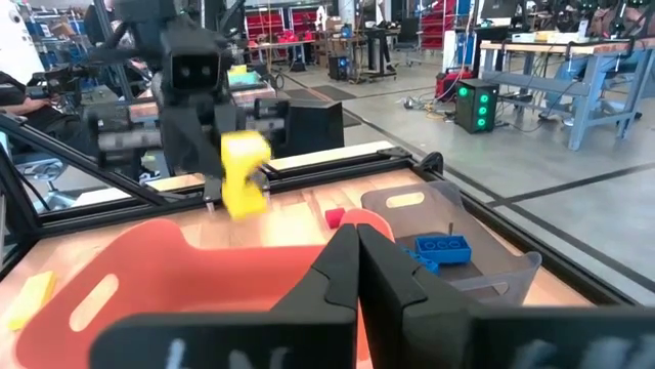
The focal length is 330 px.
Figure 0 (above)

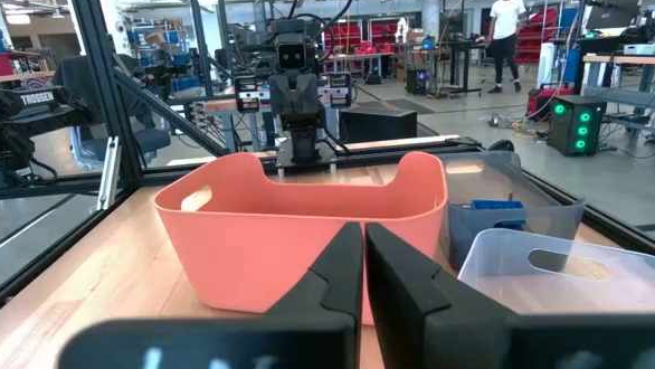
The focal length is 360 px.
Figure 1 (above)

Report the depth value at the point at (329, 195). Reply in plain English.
By my estimate, the point at (329, 195) is 46 cm from the camera.
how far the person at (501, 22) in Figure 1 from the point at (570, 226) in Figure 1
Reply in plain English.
The point at (570, 226) in Figure 1 lies at a distance from the person at (501, 22) in Figure 1 of about 524 cm.
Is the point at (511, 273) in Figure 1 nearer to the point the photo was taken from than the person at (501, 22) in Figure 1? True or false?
True
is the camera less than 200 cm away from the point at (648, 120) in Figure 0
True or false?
False
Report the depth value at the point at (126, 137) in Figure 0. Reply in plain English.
The image puts the point at (126, 137) in Figure 0 at a depth of 28 cm.
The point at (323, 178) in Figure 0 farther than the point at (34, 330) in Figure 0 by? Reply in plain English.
How much farther the point at (323, 178) in Figure 0 is than the point at (34, 330) in Figure 0 from the camera: 44 cm.
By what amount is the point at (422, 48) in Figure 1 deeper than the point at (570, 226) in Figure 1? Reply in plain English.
Behind the point at (570, 226) in Figure 1, at a greater camera distance, sits the point at (422, 48) in Figure 1, by 467 cm.
